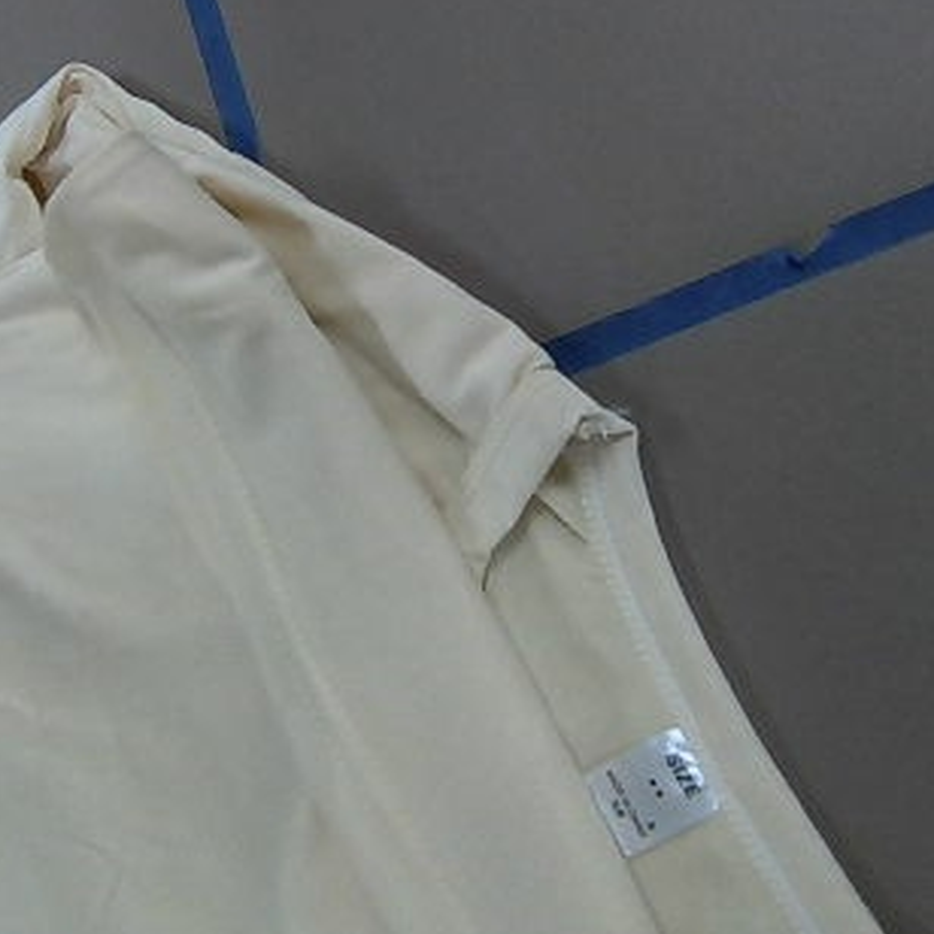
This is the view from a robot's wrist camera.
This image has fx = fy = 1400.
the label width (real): 26 mm.
